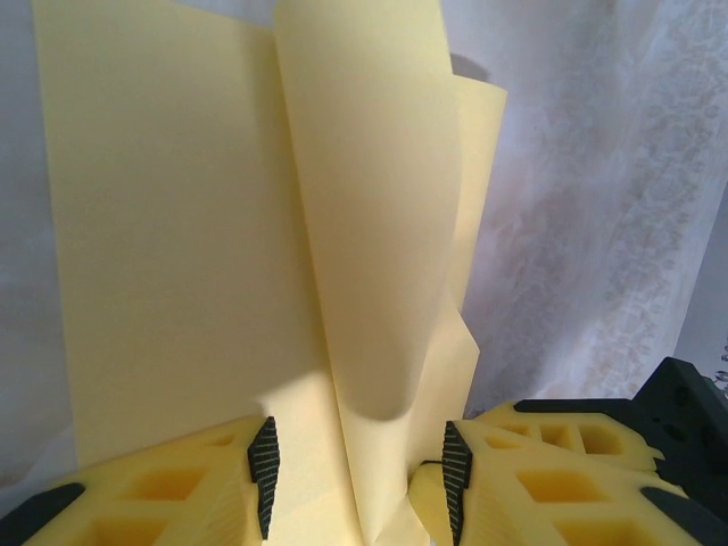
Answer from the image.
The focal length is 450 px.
Question: Determine whether the curled sheet at (203, 321) is within 100 millimetres of the end-effector fingertips. (Y/N)
Answer: Y.

